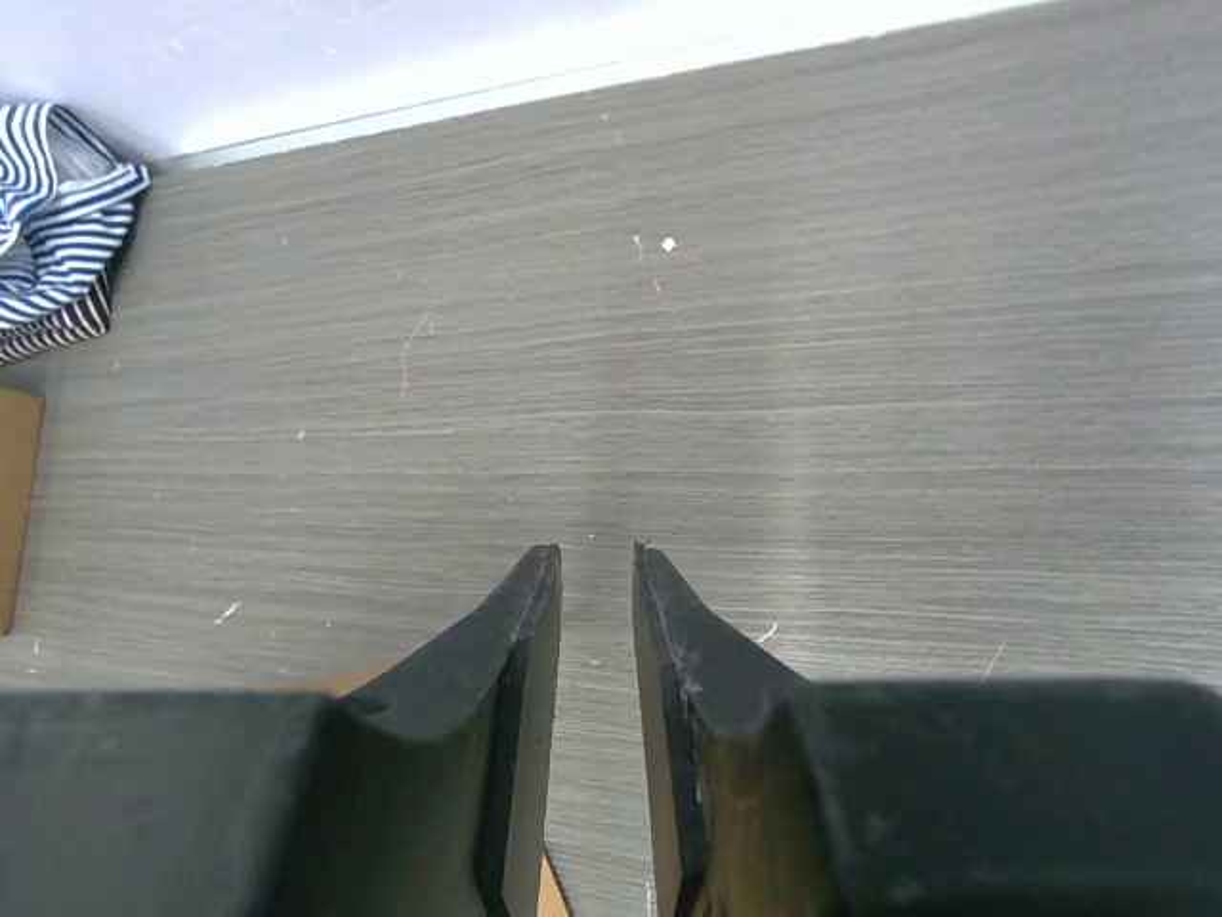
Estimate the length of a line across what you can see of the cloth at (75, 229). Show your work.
Actual size ≈ 14.0 cm
Endpoints: (75, 117), (75, 302)
Apparent size = 302 - 117 = 185 px
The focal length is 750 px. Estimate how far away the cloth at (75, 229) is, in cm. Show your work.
Depth = focal length · actual size / apparent size = 750 · 14.0 / 185 = 56.8 cm
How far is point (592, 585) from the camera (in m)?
0.387
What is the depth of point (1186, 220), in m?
0.316
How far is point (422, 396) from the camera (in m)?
0.451
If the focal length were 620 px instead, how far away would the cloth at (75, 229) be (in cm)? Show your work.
Depth = focal length · actual size / apparent size = 620 · 14.0 / 185 = 46.9 cm
